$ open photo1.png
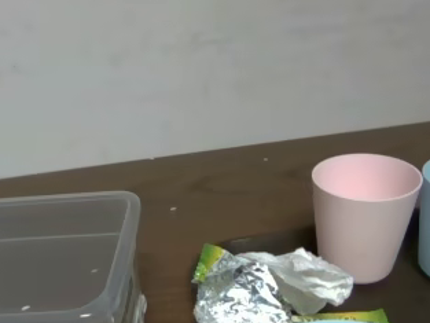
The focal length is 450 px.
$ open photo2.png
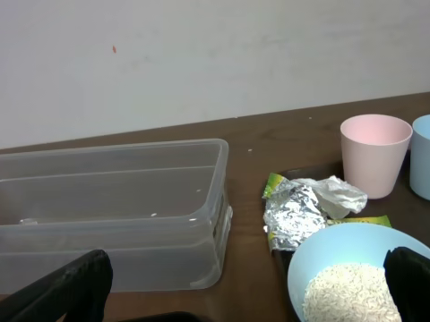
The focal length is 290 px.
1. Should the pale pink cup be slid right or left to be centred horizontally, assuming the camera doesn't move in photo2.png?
Left
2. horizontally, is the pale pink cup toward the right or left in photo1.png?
Right
